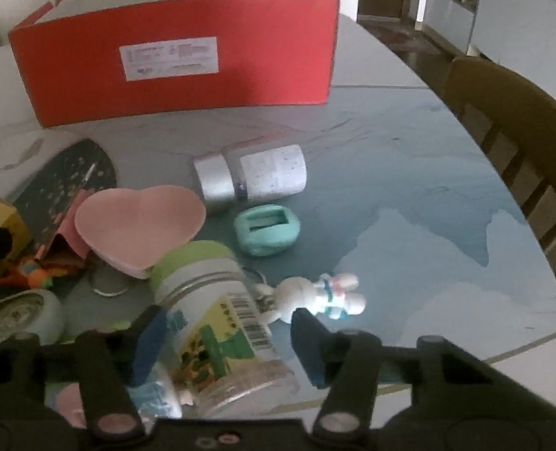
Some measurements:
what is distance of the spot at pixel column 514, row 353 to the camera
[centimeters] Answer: Depth: 17.9 centimeters.
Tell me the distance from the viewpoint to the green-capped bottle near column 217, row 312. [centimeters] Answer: Roughly 14.3 centimeters.
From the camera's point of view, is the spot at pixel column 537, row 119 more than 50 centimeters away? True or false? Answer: false
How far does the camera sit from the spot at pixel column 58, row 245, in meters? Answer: Approximately 0.189 meters.
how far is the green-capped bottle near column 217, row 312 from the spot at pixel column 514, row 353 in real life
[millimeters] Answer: Approximately 171 millimeters.
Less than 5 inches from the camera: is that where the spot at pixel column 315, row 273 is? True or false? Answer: false
